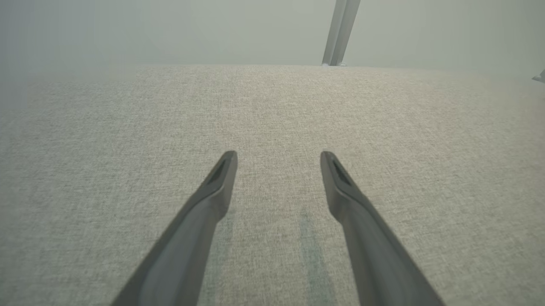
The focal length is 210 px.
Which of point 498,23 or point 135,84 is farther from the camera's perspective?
point 498,23

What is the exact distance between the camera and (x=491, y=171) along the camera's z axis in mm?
168

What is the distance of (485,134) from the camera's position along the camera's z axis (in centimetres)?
20.3

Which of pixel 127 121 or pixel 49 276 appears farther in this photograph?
pixel 127 121

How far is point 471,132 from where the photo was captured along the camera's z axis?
8.03 inches

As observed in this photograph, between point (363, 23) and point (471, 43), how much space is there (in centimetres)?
43.0

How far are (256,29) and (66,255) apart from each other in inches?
22.76

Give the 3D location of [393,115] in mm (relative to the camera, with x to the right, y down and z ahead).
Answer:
(126, -31, 214)

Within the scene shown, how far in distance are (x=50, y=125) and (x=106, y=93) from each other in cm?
5.9

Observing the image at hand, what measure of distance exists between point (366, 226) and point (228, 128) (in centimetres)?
14.3

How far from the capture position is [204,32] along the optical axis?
529 millimetres

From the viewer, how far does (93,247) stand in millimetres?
108

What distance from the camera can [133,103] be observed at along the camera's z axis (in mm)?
204

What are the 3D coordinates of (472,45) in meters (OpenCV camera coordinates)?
(0.693, -0.348, 0.678)

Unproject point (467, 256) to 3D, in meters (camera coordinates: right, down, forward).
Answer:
(0.117, 0.067, 0.118)

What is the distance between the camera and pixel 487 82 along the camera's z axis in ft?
1.084

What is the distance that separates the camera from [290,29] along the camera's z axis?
557 millimetres

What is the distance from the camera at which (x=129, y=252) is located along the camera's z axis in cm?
10.8

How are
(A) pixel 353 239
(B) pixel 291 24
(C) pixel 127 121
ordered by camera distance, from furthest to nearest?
(B) pixel 291 24
(C) pixel 127 121
(A) pixel 353 239

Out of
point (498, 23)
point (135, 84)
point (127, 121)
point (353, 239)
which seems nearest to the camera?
point (353, 239)

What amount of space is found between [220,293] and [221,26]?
0.581 meters

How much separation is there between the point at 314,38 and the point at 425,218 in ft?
1.882

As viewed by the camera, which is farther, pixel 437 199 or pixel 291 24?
pixel 291 24
